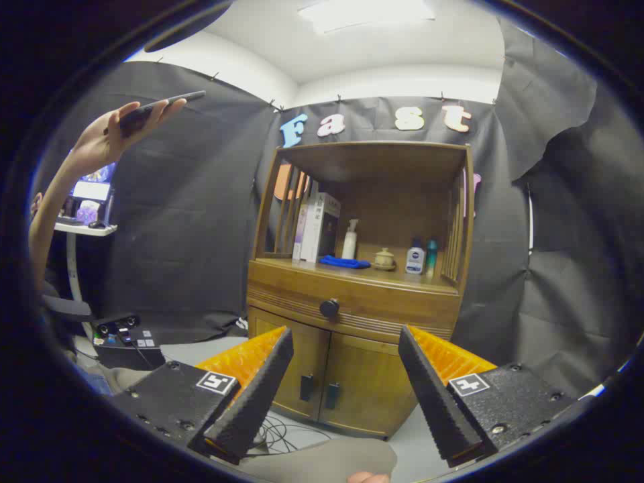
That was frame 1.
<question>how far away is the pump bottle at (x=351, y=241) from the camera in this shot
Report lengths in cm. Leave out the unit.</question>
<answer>82.1</answer>
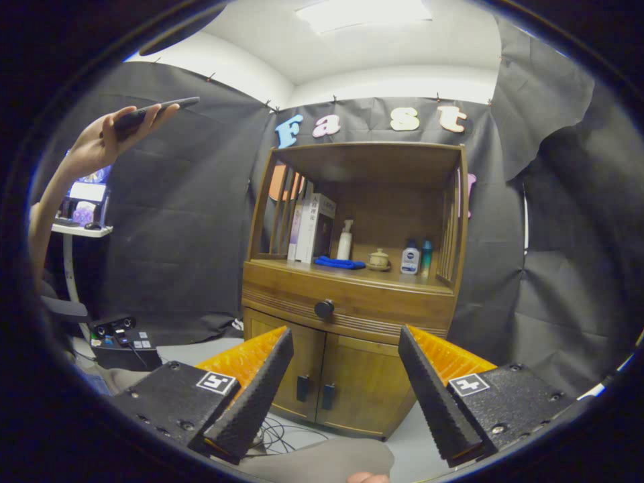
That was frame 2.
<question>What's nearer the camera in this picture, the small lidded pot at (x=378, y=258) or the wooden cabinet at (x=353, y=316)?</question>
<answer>wooden cabinet</answer>
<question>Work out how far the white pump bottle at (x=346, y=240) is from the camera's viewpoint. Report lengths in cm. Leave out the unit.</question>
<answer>82.6</answer>
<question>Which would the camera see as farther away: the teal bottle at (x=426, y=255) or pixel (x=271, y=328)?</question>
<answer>teal bottle at (x=426, y=255)</answer>
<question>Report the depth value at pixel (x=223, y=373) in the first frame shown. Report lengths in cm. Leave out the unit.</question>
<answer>8.1</answer>
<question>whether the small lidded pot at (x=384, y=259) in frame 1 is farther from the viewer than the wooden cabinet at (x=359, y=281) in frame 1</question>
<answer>yes</answer>
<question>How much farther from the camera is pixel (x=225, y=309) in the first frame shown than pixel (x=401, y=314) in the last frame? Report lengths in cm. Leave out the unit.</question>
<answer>97.6</answer>
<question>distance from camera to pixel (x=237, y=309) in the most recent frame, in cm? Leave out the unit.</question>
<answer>148.5</answer>
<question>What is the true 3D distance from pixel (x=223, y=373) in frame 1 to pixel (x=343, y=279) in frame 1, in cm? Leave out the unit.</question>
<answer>43.0</answer>
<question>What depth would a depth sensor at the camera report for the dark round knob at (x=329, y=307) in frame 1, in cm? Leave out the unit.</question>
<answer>46.2</answer>
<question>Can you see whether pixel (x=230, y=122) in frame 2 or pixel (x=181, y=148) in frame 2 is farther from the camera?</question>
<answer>pixel (x=230, y=122) in frame 2</answer>
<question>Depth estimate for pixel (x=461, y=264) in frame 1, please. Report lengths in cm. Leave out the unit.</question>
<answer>41.0</answer>
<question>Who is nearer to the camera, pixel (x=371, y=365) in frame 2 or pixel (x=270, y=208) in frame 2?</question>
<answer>pixel (x=371, y=365) in frame 2</answer>
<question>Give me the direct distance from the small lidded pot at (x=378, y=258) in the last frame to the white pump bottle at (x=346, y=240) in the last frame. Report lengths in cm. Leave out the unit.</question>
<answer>15.2</answer>
